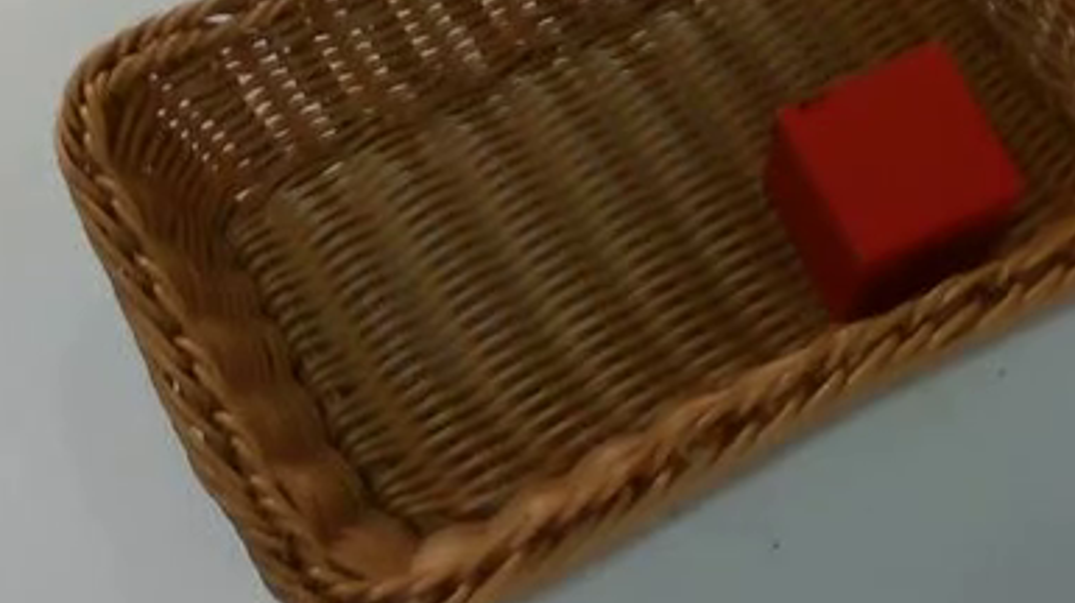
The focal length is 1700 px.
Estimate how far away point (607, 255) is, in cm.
49.6
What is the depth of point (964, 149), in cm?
44.8
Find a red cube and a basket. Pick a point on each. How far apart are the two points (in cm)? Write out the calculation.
Red cube: pixel (894, 182), depth ≈ 44.4 cm
Basket: pixel (467, 294), depth ≈ 49.2 cm
Difference in the image plane ≈ 11.9 cm
Depth difference = 49.2 − 44.4 = 4.8 cm
Distance = √(difference in the image plane² + depth difference²) = √(11.9² + 4.8²) = 12.8 cm
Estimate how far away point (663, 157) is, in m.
0.51
